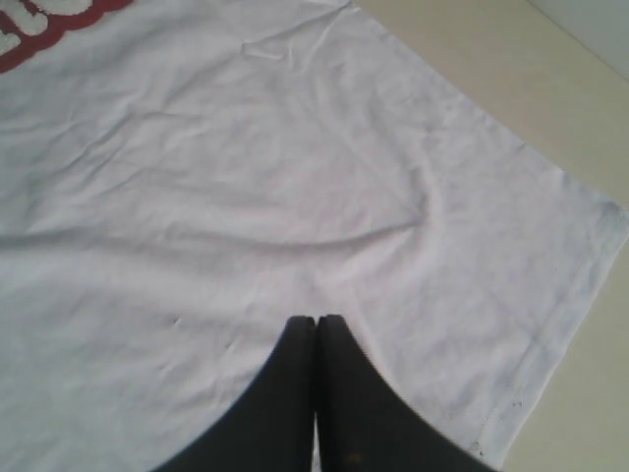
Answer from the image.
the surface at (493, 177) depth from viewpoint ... 33.6 centimeters
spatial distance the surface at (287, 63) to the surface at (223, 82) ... 4.8 centimeters
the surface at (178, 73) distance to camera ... 32.3 centimeters
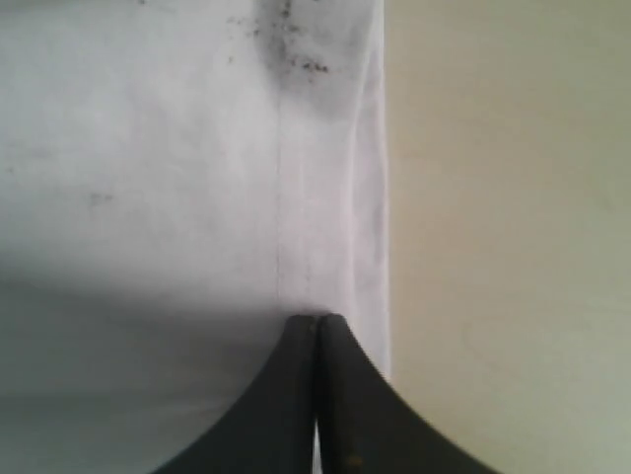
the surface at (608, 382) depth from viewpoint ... 10.7 centimeters
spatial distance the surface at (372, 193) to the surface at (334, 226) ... 1.1 centimeters
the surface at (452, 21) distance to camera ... 11.2 centimeters
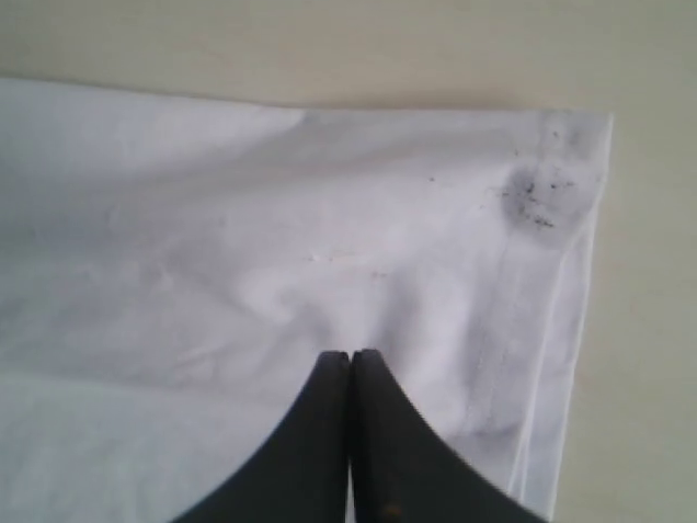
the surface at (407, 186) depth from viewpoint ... 20.7 centimeters
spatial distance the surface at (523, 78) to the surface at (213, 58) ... 13.3 centimeters
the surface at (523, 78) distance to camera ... 21.3 centimeters
